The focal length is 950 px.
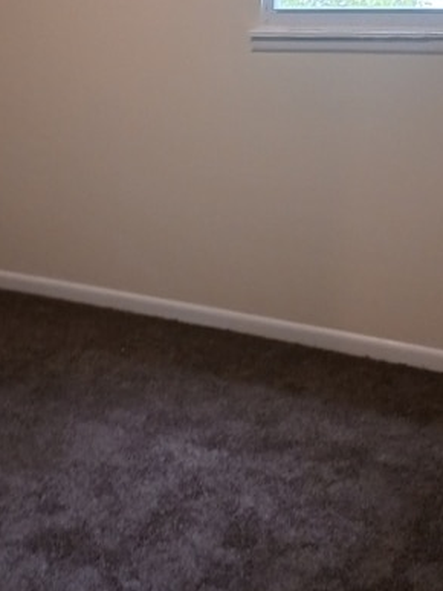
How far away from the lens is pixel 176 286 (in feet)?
13.0

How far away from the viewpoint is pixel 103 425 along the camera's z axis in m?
3.13

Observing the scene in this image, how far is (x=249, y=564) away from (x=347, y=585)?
0.79 feet

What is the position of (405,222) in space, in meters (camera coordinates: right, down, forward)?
(0.65, -0.27, 3.48)

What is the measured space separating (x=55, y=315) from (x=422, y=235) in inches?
60.8

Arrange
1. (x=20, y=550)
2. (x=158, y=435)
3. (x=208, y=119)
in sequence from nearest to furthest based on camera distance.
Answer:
(x=20, y=550), (x=158, y=435), (x=208, y=119)

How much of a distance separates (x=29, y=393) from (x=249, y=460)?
33.7 inches

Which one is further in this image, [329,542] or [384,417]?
[384,417]

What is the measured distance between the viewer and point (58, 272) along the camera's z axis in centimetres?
419

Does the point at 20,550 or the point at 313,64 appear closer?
the point at 20,550

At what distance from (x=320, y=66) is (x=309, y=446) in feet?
4.43

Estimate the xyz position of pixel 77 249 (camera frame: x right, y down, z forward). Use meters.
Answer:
(-0.63, -0.20, 4.11)

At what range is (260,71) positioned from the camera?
3530 mm

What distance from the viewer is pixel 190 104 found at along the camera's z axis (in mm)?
3689

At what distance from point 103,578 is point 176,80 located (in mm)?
2004

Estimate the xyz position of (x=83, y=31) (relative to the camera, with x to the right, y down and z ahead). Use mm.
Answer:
(-560, -1078, 3774)

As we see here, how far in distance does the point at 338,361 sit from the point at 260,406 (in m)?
0.49

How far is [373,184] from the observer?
349cm

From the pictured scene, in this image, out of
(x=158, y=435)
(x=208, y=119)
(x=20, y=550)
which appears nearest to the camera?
(x=20, y=550)

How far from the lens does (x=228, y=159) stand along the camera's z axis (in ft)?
12.1

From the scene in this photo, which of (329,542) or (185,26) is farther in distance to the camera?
(185,26)

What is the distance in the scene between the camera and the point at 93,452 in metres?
2.97

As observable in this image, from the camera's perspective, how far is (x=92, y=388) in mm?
3383
